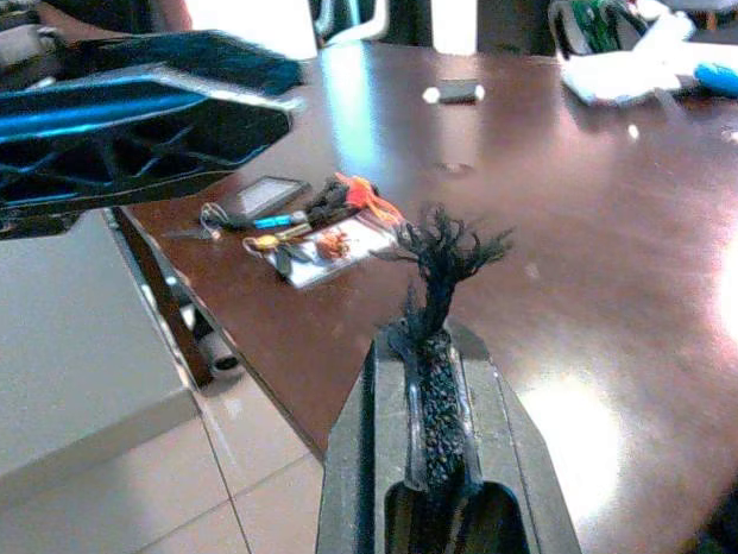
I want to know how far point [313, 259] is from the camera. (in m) 0.379
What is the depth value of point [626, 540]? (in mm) 177
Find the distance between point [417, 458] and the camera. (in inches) 2.8
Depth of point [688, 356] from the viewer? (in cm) 24.7
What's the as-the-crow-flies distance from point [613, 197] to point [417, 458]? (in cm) 40.3
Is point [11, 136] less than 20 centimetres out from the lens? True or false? true
